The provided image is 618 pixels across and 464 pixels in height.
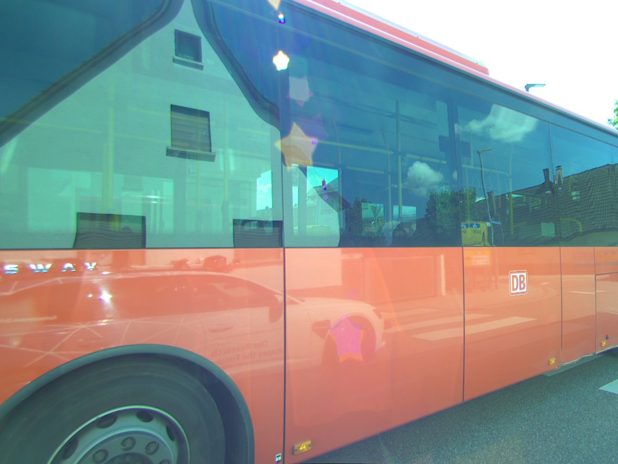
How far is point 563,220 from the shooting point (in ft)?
12.4

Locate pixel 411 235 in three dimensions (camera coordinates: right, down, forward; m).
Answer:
(0.71, 0.02, 2.58)

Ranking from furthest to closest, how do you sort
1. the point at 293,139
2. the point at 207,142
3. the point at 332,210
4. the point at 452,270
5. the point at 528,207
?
the point at 528,207 > the point at 452,270 > the point at 332,210 > the point at 293,139 > the point at 207,142

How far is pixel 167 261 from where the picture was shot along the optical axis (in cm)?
174

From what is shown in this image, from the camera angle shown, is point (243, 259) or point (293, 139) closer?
point (243, 259)

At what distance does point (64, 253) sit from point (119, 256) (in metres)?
0.20

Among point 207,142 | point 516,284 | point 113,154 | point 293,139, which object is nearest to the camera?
point 113,154

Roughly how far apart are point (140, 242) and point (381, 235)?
141 cm

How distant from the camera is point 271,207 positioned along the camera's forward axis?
206cm

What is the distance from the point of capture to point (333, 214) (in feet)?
7.44

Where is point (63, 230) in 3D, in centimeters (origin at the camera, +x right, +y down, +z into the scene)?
(-99, -1, 163)

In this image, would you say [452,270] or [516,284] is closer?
[452,270]

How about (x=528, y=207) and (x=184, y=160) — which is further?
(x=528, y=207)

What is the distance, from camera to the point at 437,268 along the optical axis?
2.72 m

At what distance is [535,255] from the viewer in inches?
134

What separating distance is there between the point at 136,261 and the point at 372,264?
1359 mm

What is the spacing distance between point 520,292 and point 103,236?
3.20 m

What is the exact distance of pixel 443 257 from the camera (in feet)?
9.05

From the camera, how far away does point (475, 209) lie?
2971mm

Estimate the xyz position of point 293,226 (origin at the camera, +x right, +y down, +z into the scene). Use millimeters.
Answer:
(-83, -29, 2152)

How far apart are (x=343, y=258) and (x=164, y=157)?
3.64ft

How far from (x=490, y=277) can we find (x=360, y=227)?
1456 mm

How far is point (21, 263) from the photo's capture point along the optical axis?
148cm
